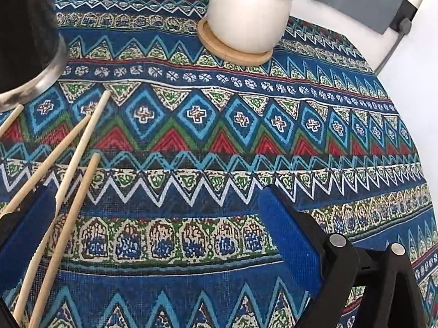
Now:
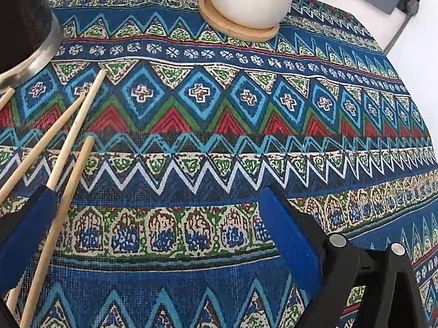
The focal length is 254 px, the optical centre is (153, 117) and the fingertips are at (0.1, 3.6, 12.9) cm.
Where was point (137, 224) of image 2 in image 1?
[139, 233]
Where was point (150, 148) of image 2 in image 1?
[151, 165]
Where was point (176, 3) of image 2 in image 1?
[176, 26]
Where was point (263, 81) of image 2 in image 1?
[256, 104]
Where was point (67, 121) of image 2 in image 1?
[74, 139]
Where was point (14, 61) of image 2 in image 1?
[25, 79]
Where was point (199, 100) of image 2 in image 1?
[197, 121]
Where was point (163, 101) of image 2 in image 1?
[164, 122]
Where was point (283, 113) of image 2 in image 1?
[273, 134]
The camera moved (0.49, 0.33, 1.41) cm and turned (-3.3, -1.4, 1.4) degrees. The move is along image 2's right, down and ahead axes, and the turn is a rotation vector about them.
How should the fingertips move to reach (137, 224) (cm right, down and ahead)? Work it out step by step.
Same point in image 1: (139, 233)
Lens distortion: significant, but it mostly cancels in the depth
With the camera's turn undone = (139, 233) rotated by (3.3, 1.4, -1.4) degrees = (148, 216)
Disparity in x = 148 − 137 = 11 px
Pixels from centre = 148 − 153 = -5 px
Depth = (focal length × move right − pixels from centre × move ahead) ÷ disparity = (254 × 0.49 − (-5) × 1.41) ÷ 11 = (124.46 − (-7.05)) ÷ 11 = 131.51 ÷ 11 = 12.0 cm
Right of the camera ≈ -0.8 cm
Down from the camera ≈ 5.4 cm
From the fingertips = (right, down, depth) − fingertips = (-0.8, 5.4, 12.0) − (0.1, 3.6, 12.9) = (-0.9, 1.8, -0.9) cm
Is that point where the fingertips would close? maybe
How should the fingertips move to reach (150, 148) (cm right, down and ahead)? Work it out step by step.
Same point in image 1: (151, 165)
Lens distortion: small
With the camera's turn undone = (151, 165) rotated by (3.3, 1.4, -1.4) degrees = (158, 150)
Disparity in x = 158 − 150 = 8 px, too small to triangulate
Depth ≈ 14.0 cm
Right of the camera = (x − centre x) × depth ÷ focal length = (150 − 153) × 14.0 ÷ 254 = -0.2 cm
Down from the camera = (y − centre y) × depth ÷ focal length = (148 − 117) × 14.0 ÷ 254 = 1.7 cm
From the fingertips = (right, down, depth) − fingertips = (-0.2, 1.7, 14.0) − (0.1, 3.6, 12.9) = (-0.3, -1.9, 1.1) cm
Is that point where the fingertips would close? no
